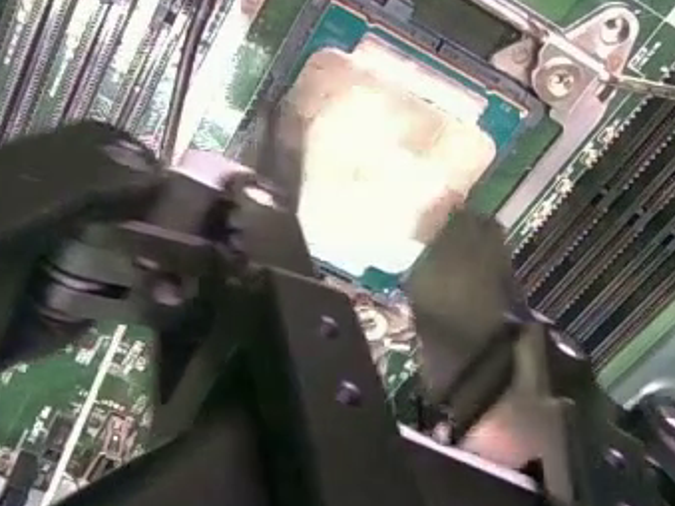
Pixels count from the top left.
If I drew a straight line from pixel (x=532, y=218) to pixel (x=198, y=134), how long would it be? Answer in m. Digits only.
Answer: 0.075
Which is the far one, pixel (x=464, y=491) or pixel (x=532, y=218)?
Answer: pixel (x=532, y=218)
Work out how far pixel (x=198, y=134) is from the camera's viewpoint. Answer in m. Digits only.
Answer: 0.163
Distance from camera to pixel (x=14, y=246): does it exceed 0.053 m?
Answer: Yep.
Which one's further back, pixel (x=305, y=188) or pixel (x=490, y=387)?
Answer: pixel (x=305, y=188)
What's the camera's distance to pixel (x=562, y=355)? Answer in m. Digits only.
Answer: 0.123
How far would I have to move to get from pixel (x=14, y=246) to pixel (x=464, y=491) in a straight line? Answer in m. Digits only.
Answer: 0.057
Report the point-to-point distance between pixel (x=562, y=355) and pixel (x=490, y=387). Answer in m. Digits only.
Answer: 0.013
